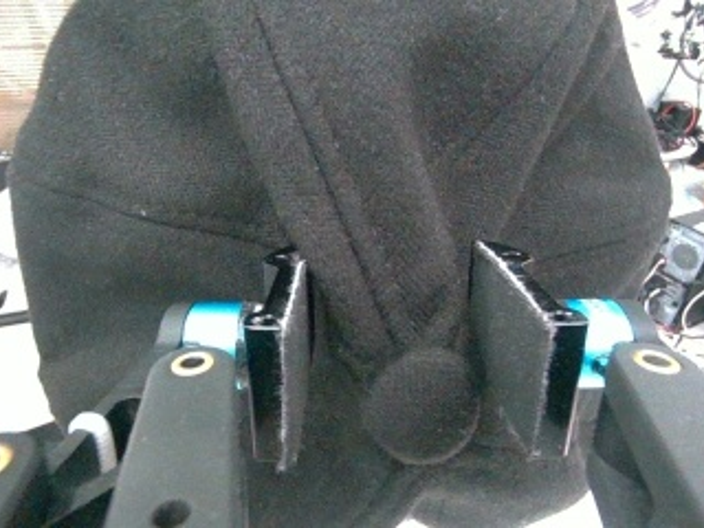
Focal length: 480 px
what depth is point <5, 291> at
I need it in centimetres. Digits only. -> 61.2
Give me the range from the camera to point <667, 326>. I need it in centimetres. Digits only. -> 164.0
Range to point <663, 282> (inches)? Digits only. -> 64.0
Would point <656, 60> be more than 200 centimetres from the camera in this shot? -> yes
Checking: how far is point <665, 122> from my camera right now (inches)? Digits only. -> 112.7
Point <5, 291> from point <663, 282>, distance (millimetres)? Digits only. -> 1814
